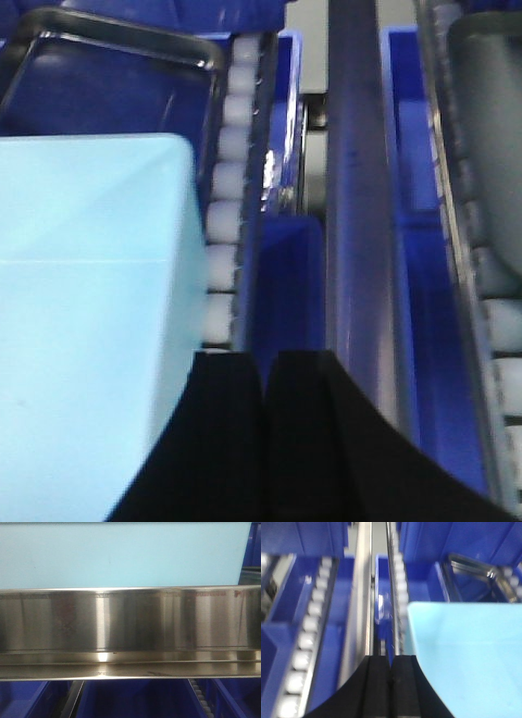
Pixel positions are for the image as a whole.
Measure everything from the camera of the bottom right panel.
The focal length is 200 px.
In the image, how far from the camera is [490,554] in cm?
50.5

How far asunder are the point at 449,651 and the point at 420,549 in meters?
0.252

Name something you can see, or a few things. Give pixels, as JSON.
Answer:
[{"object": "steel divider", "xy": [363, 603]}]

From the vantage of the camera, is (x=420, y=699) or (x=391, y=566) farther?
(x=391, y=566)

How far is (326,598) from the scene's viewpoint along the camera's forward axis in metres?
0.419

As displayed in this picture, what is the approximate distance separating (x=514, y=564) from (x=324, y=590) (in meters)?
0.486

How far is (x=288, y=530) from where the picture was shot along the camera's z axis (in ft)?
1.436

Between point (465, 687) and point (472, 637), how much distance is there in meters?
0.084

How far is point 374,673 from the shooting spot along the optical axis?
3.82 inches

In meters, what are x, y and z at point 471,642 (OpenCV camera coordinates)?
(0.148, 0.055, 0.354)

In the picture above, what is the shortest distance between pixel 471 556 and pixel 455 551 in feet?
0.150

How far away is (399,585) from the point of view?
451 mm

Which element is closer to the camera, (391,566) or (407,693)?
(407,693)

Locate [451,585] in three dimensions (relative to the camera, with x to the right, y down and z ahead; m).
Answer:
(0.149, -0.060, 0.462)

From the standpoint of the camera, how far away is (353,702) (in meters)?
0.075

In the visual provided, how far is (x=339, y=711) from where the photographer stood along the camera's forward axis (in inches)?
2.78

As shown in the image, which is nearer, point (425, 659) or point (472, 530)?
point (425, 659)

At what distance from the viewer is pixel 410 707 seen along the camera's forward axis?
74 mm
